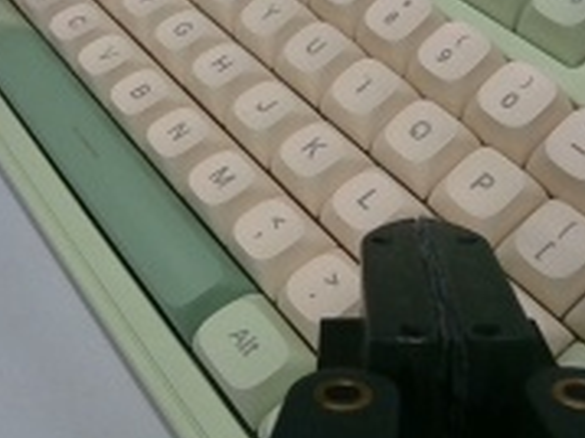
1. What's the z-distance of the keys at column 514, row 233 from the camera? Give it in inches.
5.2 in.
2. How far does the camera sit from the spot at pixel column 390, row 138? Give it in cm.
15.3 cm.
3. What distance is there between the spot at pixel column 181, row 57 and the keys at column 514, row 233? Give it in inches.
3.9 in.
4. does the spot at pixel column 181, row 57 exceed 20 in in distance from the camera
No.
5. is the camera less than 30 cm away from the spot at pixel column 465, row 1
Yes.
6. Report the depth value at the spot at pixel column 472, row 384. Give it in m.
0.070 m.
